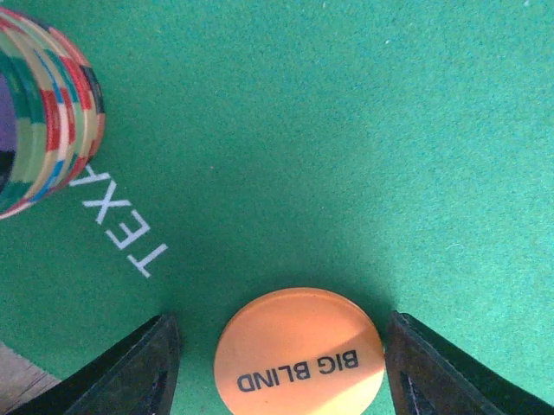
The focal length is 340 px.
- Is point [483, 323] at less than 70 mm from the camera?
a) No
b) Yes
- a)
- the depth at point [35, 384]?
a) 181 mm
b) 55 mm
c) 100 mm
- c)
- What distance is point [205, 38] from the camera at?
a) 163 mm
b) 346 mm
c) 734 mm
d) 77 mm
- d)
